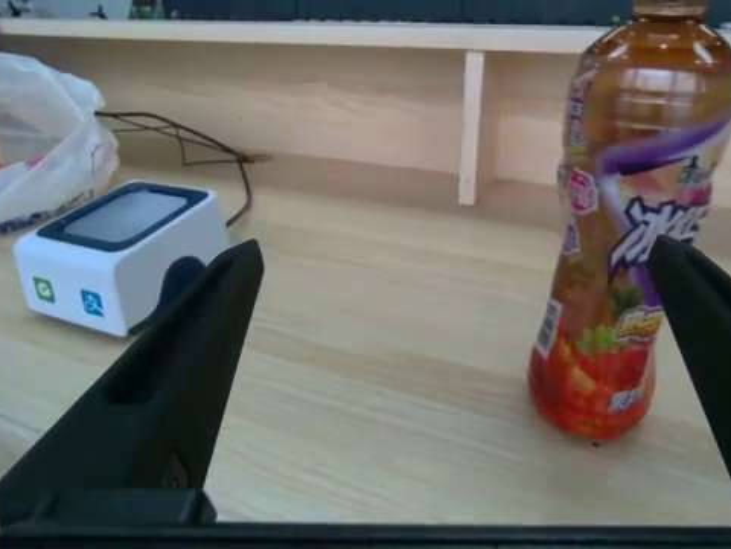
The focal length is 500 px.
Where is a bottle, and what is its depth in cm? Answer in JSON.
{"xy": [654, 92], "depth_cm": 17.4}
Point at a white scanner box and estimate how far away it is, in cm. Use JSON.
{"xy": [108, 261], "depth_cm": 31.8}
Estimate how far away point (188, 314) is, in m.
0.093
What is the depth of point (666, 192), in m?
0.184
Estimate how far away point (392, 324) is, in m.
0.361
